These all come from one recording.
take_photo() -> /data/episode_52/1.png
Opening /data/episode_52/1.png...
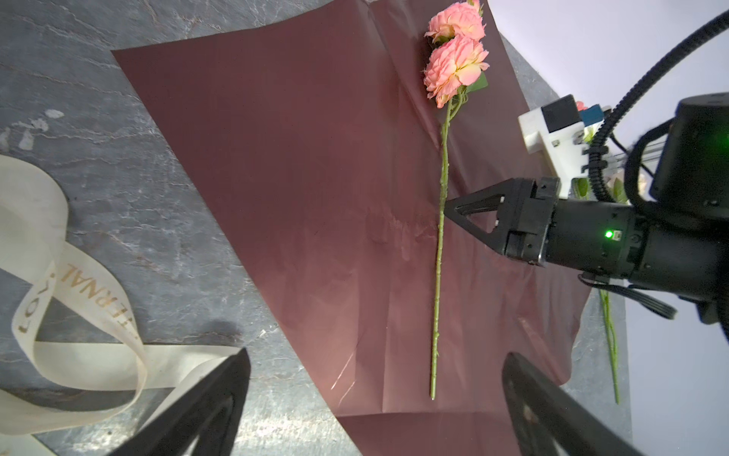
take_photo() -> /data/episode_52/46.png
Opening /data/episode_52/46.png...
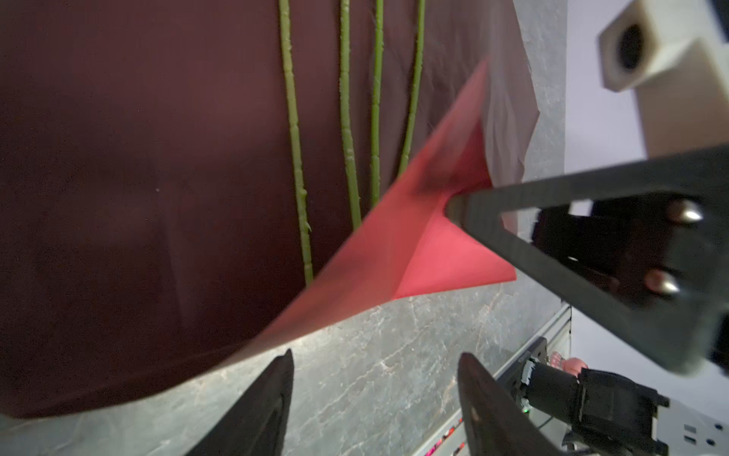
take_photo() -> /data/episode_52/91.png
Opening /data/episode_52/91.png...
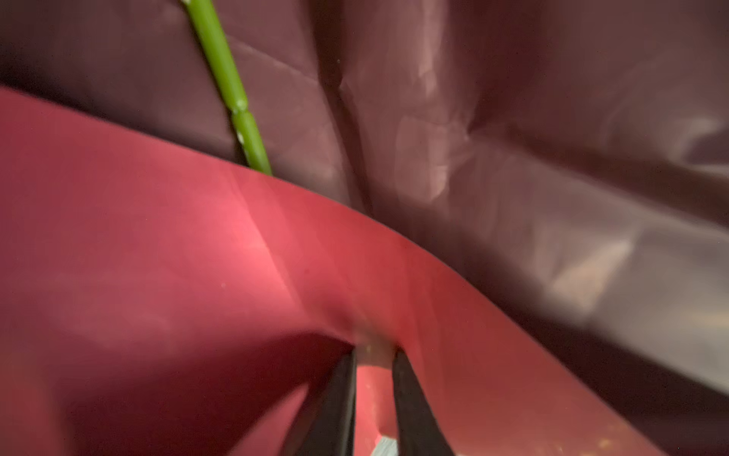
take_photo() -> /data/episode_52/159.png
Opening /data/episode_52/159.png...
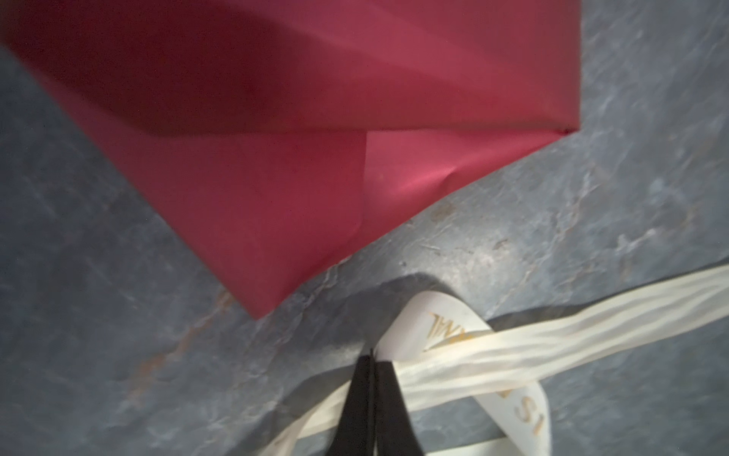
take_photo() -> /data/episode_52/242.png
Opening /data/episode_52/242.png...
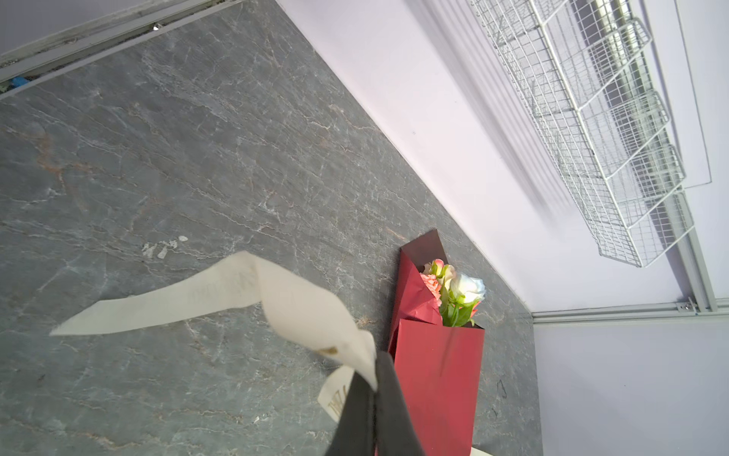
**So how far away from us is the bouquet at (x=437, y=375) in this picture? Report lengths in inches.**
16.3 inches

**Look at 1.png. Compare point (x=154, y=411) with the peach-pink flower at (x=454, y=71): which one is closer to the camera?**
point (x=154, y=411)

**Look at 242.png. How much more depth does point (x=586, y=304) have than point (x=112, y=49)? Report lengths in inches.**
21.5 inches

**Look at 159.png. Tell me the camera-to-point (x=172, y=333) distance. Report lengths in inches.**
4.1 inches

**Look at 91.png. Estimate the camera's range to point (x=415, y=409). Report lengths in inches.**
2.6 inches

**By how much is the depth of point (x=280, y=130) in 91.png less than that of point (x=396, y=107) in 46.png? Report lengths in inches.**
5.4 inches

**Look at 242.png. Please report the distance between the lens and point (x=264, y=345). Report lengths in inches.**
11.4 inches

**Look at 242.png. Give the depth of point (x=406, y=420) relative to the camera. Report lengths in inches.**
2.5 inches

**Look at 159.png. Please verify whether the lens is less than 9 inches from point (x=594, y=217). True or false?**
true

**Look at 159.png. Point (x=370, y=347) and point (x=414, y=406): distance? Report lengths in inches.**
1.3 inches

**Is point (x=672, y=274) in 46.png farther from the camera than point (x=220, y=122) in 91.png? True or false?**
true

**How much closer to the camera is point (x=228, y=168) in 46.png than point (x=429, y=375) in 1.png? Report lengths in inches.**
6.1 inches

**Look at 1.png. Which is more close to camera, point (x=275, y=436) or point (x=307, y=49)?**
point (x=275, y=436)

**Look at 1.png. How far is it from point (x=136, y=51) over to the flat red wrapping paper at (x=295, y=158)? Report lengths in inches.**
5.1 inches

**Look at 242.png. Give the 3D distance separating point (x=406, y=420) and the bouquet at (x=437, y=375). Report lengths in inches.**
16.0 inches

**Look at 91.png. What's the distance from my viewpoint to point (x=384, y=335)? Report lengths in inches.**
3.5 inches

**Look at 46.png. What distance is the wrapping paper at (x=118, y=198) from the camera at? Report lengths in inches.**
4.1 inches

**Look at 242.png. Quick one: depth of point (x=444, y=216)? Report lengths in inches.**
25.8 inches

